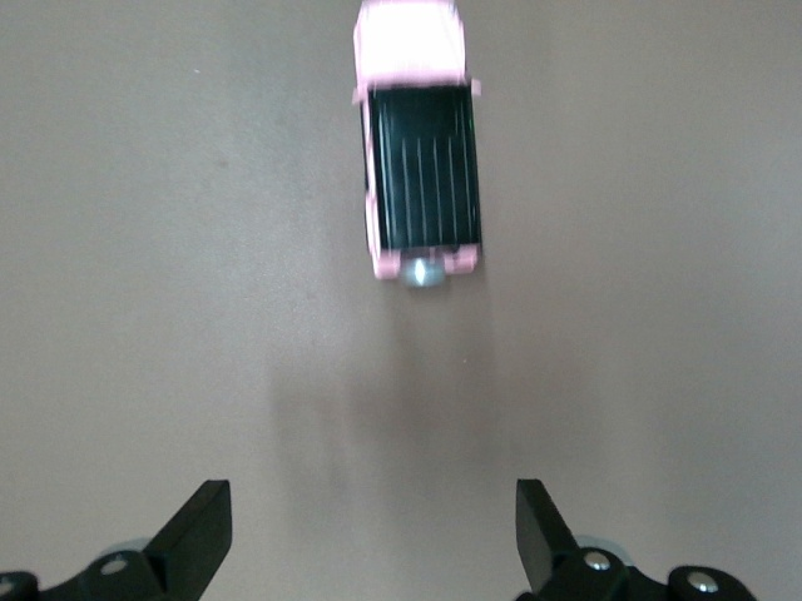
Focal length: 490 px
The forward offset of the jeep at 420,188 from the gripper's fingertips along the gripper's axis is 5.5 cm.
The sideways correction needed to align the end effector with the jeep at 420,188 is 1.7 cm right.
